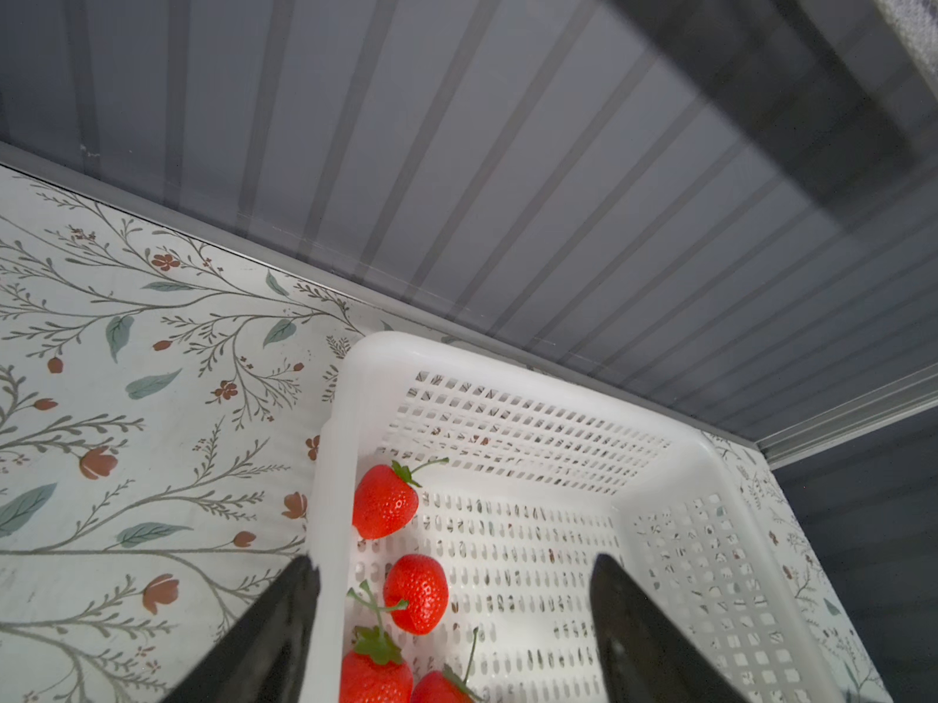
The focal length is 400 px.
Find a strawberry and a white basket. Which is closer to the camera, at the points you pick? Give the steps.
Strawberry: at (386, 501), depth ≈ 24.6 cm
White basket: at (574, 476), depth ≈ 34.9 cm
Comparison: 24.6 < 34.9
Answer: strawberry
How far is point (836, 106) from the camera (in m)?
0.300
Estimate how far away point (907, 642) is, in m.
0.519
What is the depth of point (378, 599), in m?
0.246
